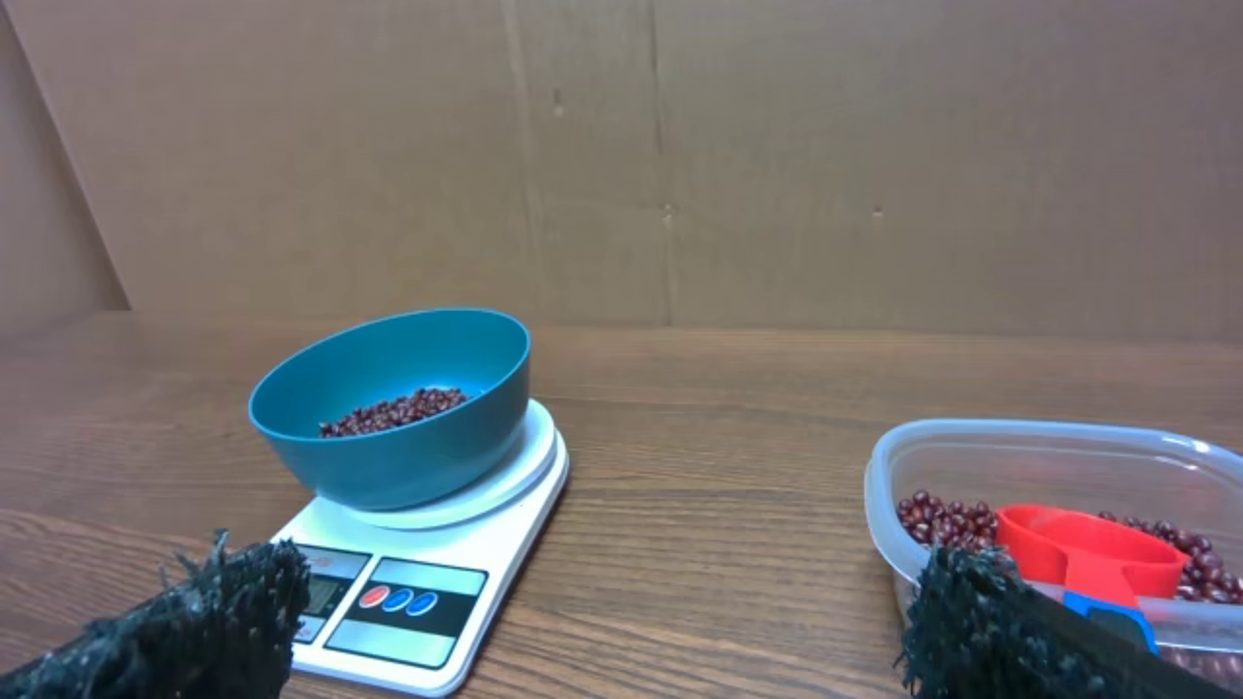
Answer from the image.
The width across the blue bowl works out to 13.5 centimeters.
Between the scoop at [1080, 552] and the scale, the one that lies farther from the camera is the scale.
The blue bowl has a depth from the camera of 47.0 centimeters.
